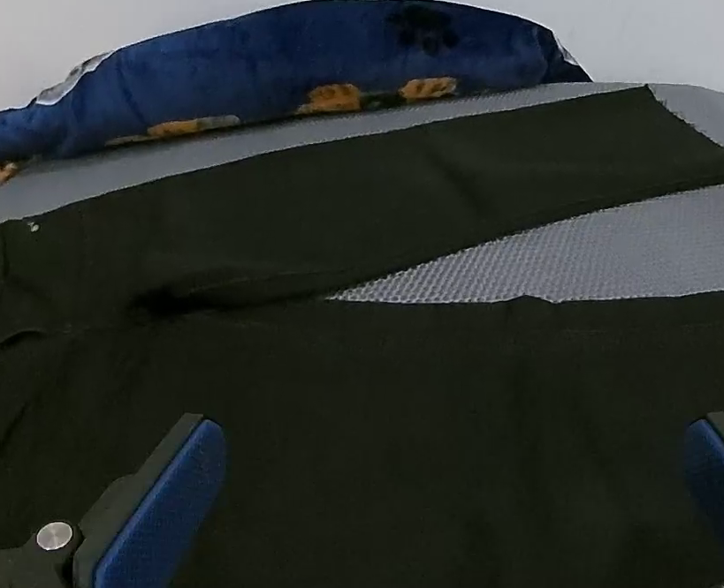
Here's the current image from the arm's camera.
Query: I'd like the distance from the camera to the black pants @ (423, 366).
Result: About 29.5 centimetres
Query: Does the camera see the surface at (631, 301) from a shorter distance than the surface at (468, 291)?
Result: Yep
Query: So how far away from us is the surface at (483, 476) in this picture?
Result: About 23.9 centimetres
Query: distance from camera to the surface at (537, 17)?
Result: About 56.6 centimetres
